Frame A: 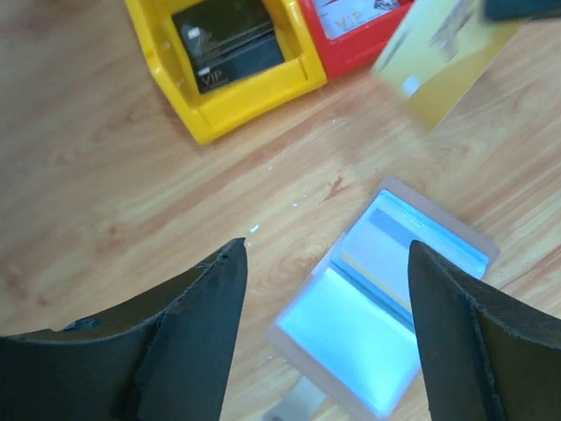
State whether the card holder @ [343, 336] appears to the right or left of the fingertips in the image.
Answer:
right
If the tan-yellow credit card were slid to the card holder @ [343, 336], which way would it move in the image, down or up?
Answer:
down
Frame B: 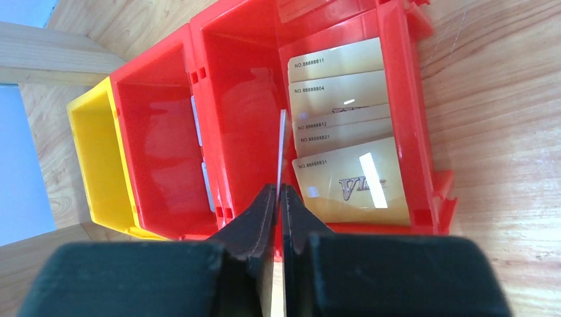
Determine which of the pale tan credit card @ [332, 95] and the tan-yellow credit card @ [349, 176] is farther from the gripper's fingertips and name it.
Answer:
pale tan credit card
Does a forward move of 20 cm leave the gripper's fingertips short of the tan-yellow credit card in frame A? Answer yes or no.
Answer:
no
